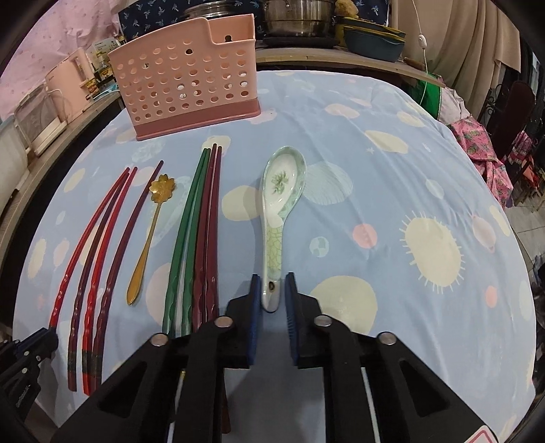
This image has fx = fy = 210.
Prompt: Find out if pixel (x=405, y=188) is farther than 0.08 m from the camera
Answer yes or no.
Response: Yes.

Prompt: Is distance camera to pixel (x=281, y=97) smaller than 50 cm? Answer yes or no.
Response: Yes.

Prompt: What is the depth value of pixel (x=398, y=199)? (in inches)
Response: About 6.1 in.

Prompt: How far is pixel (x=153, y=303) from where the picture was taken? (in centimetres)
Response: About 11.9 cm.

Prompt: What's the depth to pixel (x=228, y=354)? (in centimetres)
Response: About 6.3 cm.

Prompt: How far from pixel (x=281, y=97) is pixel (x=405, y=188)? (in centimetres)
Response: About 22.4 cm.

